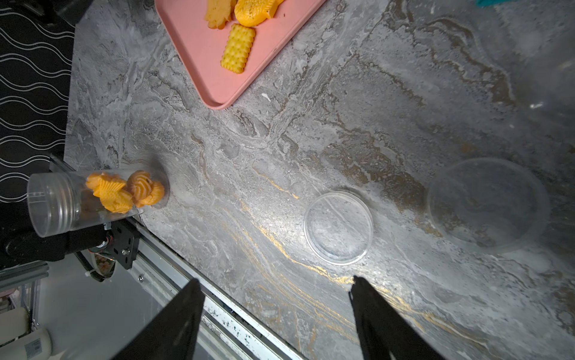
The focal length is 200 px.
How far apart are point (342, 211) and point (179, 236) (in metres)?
0.248

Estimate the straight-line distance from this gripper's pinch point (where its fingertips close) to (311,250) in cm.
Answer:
12.6

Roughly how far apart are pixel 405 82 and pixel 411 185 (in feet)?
0.269

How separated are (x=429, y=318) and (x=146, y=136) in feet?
1.388

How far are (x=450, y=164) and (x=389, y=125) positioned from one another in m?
0.054

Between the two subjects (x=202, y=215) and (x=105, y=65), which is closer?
(x=202, y=215)

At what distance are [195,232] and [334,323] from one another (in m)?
0.209

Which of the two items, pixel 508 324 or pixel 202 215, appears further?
pixel 202 215

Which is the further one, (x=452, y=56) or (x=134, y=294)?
(x=134, y=294)

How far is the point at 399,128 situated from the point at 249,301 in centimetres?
24.7

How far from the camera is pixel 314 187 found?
0.691 feet

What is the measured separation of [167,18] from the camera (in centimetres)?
29.4

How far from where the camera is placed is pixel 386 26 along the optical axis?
0.578ft

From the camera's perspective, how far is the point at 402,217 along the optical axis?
0.176 metres

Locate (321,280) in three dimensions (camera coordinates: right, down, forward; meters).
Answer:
(0.044, 0.102, 0.211)

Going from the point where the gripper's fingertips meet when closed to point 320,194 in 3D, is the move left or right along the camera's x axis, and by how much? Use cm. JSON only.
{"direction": "right", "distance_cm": 4.2}

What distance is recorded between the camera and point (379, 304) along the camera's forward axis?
79 mm

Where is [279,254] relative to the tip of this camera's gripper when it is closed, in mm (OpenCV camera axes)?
(0, 34, 136)

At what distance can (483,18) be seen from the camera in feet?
0.487

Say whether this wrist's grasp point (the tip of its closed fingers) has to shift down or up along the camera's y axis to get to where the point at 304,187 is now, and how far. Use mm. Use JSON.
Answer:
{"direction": "up", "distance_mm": 40}

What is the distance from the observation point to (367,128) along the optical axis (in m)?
0.186

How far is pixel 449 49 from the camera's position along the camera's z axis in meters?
0.158

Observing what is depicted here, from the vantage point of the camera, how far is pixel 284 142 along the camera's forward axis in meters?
0.224

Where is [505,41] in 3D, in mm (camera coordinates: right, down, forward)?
(163, -89, 144)

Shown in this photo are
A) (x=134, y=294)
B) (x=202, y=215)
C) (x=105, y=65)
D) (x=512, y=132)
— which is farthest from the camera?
(x=105, y=65)

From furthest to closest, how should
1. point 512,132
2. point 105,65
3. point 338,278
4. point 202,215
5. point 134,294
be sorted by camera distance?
point 105,65 → point 134,294 → point 202,215 → point 338,278 → point 512,132

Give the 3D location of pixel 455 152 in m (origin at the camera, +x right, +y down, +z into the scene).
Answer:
(0.140, -0.018, 0.158)
